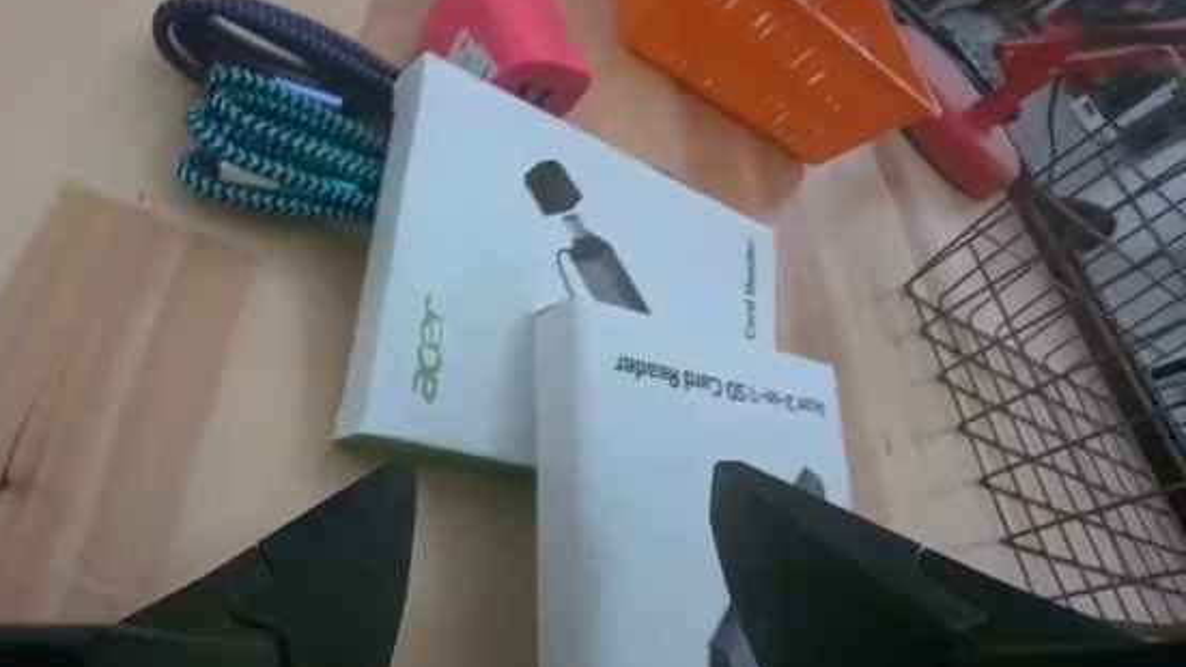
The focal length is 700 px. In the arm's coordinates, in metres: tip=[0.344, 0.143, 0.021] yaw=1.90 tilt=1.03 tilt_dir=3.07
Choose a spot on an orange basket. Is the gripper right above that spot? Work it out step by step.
Orange basket: at (782, 41)
Where the gripper would land: (440, 549)
Offset right in the image ≈ 0.125 m
Offset up in the image ≈ 0.218 m
Image right, in the arm's axes = (cos(yaw), sin(yaw)) = (cos(1.90), sin(1.90)) = (-0.323, 0.946)
Image up, in the arm's axes = (-sin(yaw), cos(yaw)) = (-0.946, -0.323)
Move = offset right · image right + offset up · image up = 0.125 · (-0.323, 0.946) + 0.218 · (-0.946, -0.323) = (-0.247, 0.048) m
New position = tip + move = (0.344, 0.143) + (-0.247, 0.048) = (0.097, 0.191) m
Distance to move = √((-0.247)² + 0.048²) = 0.252 m
Lined up (within 0.02 m)? 0.252 ≥ 0.02, so no
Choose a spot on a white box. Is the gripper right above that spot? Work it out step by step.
White box: at (481, 257)
Where the gripper would land: (440, 549)
Offset right in the image ≈ -0.006 m, ignoring height (the point only appears right of the landing spot because of the viewpoint)
Offset up in the image ≈ 0.056 m
Image right, in the arm's axes = (cos(yaw), sin(yaw)) = (cos(1.90), sin(1.90)) = (-0.323, 0.946)
Image up, in the arm's axes = (-sin(yaw), cos(yaw)) = (-0.946, -0.323)
Move = offset right · image right + offset up · image up = -0.006 · (-0.323, 0.946) + 0.056 · (-0.946, -0.323) = (-0.051, -0.024) m
New position = tip + move = (0.344, 0.143) + (-0.051, -0.024) = (0.293, 0.119) m
Distance to move = √((-0.051)² + (-0.024)²) = 0.056 m
Lined up (within 0.02 m)? 0.056 ≥ 0.02, so no
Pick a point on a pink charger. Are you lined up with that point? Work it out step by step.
Pink charger: at (493, 29)
Where the gripper would land: (440, 549)
Offset right in the image ≈ -0.004 m
Offset up in the image ≈ 0.138 m
Image right, in the arm's axes = (cos(yaw), sin(yaw)) = (cos(1.90), sin(1.90)) = (-0.323, 0.946)
Image up, in the arm's axes = (-sin(yaw), cos(yaw)) = (-0.946, -0.323)
Move = offset right · image right + offset up · image up = -0.004 · (-0.323, 0.946) + 0.138 · (-0.946, -0.323) = (-0.129, -0.048) m
New position = tip + move = (0.344, 0.143) + (-0.129, -0.048) = (0.215, 0.095) m
Distance to move = √((-0.129)² + (-0.048)²) = 0.138 m
Lined up (within 0.02 m)? 0.138 ≥ 0.02, so no
